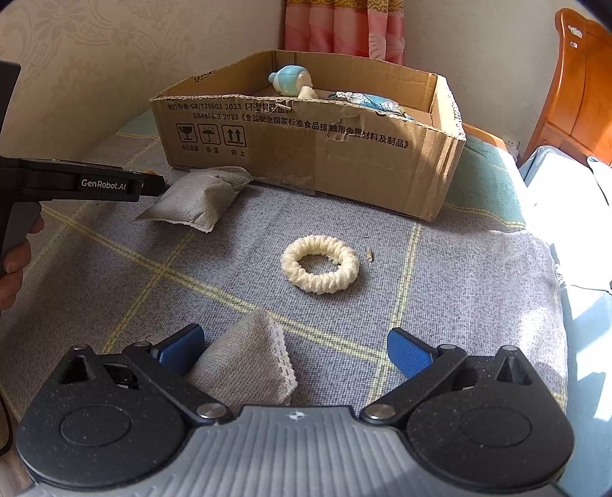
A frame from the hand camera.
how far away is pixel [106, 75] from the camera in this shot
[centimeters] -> 28.1 cm
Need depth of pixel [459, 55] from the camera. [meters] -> 0.739 m
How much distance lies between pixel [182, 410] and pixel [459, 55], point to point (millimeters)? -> 1258 mm
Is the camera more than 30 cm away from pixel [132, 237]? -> No
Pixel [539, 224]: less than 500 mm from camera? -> Yes
